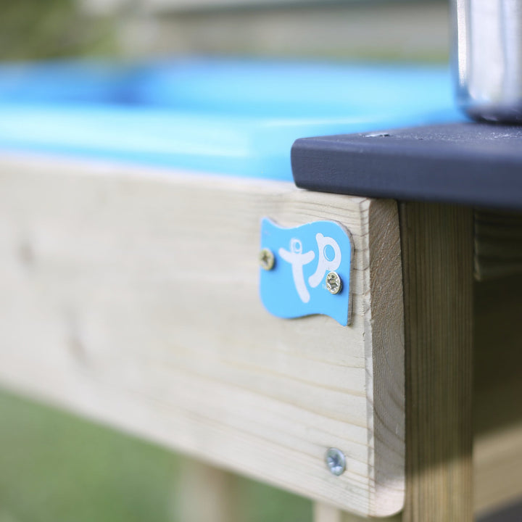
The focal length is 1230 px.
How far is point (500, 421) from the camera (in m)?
0.479
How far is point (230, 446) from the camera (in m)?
0.472
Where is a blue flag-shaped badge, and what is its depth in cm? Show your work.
Location: (306, 270)
Edges: (266, 217), (343, 325)
Size in pixels = sqrt((343 - 266)**2 + (325 - 217)**2) = 133 px
Real size ~ 4.4 cm
Distance = focal length * real size / size in pixels = 1230 * 4.4 / 133 = 40.7 cm
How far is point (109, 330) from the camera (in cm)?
52.6
